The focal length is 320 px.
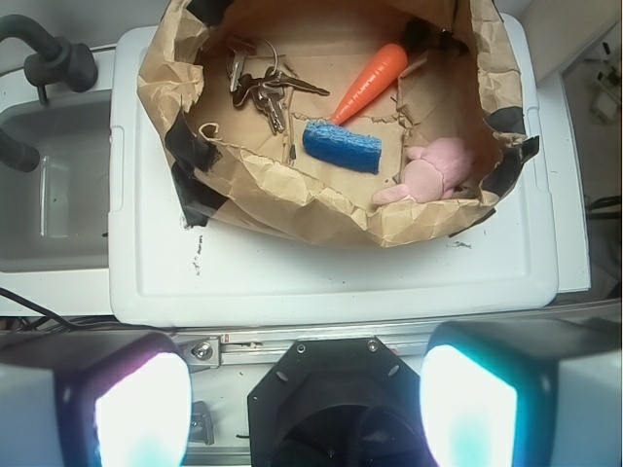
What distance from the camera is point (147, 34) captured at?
1.040ft

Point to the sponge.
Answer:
(341, 148)

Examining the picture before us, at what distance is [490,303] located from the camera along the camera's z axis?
0.965 feet

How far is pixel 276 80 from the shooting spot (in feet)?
0.987

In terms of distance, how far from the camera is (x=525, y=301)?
0.966 ft

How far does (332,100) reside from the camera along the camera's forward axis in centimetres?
30.7

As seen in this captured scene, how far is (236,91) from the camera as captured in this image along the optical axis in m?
0.304
